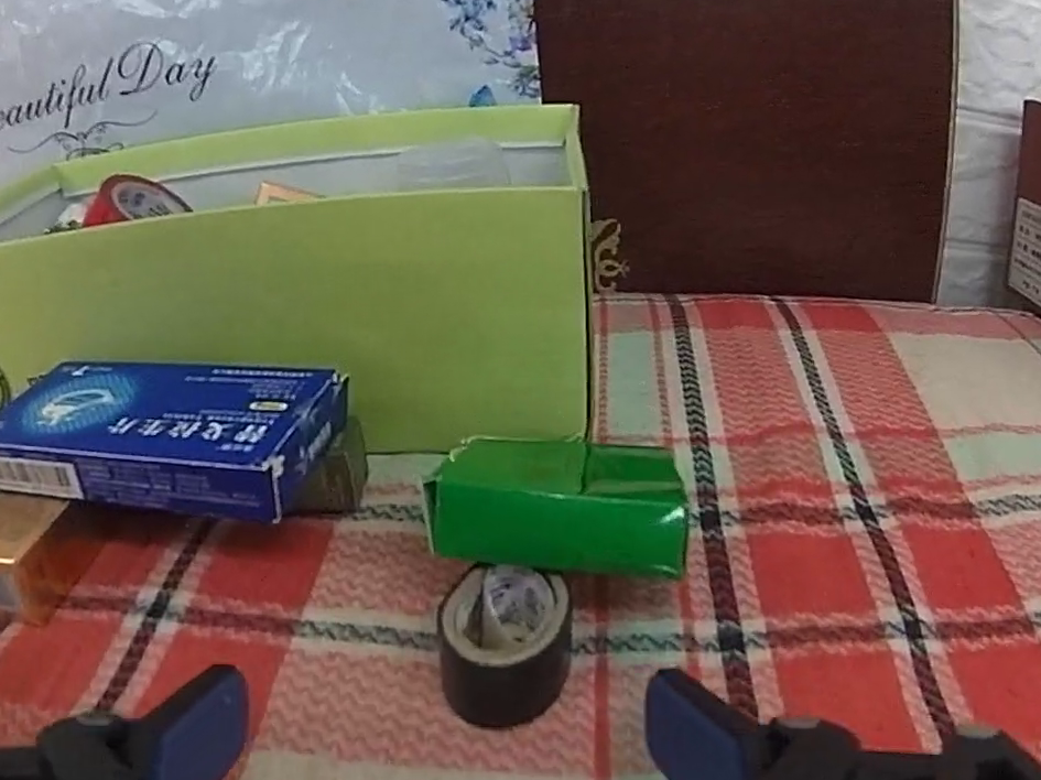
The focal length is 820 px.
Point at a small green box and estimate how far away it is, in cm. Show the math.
Pixel: (557, 510)
Opposite edges: (425, 496), (688, 512)
Span in the image = sqrt((688 - 425)^2 + (512 - 496)^2) = 263 px
True span ≈ 6.3 cm
Distance from the camera = focal length * true span / span in the image = 820 * 6.3 / 263 = 19.6 cm
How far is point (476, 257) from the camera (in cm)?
22.8
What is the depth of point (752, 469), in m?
0.249
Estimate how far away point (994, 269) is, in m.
0.376
